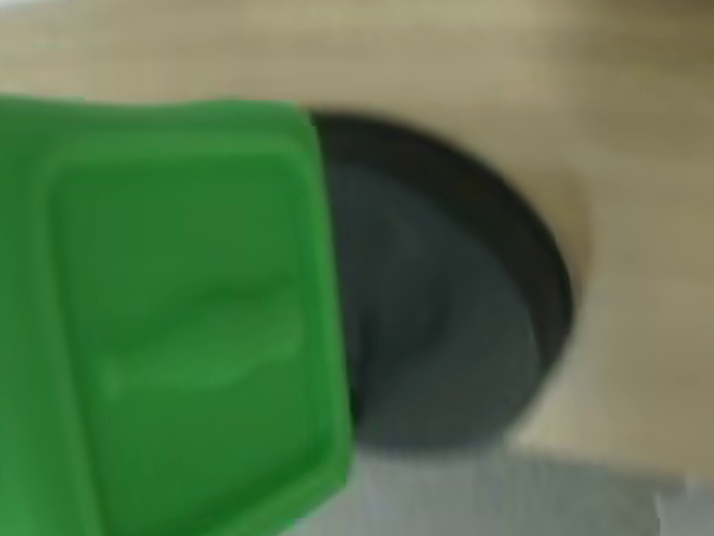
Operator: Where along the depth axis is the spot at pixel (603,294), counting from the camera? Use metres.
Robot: 0.203 metres
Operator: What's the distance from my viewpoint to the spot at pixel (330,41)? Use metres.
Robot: 0.223 metres
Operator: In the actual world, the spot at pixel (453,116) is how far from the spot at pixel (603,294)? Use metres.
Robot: 0.106 metres
